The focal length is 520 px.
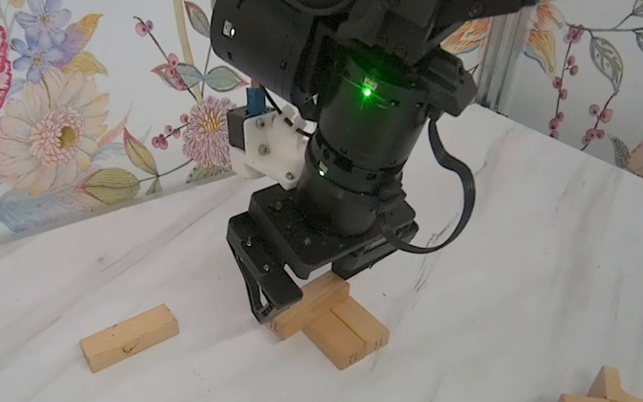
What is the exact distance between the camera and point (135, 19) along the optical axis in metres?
0.564

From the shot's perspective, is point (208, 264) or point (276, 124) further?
point (208, 264)

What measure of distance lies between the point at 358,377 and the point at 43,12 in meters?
0.437

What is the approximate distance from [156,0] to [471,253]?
408 millimetres

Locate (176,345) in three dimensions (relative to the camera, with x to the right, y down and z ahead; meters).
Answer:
(-0.120, 0.110, 0.400)

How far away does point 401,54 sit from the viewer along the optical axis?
254 millimetres

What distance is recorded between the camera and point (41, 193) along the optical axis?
55.6cm

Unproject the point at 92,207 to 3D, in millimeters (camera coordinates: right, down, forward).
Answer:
(-275, 8, 595)

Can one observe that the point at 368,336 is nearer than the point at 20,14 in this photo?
Yes

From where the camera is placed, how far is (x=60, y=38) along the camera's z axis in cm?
52.4

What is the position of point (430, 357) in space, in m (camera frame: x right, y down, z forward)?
(0.084, 0.117, 0.412)

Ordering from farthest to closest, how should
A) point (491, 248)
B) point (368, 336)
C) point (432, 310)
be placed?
1. point (491, 248)
2. point (432, 310)
3. point (368, 336)

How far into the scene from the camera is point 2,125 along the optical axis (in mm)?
514

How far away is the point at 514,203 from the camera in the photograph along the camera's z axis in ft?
2.014

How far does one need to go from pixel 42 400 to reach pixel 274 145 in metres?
0.243

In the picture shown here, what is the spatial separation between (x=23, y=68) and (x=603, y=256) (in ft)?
1.951

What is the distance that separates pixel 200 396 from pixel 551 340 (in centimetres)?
28.5

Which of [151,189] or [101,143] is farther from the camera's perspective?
[151,189]

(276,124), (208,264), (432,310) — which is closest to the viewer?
(276,124)

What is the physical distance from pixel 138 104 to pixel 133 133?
31mm

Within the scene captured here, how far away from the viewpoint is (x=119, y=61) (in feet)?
1.864

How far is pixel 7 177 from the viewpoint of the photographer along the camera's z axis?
0.530 metres

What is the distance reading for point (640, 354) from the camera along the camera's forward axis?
0.429 metres
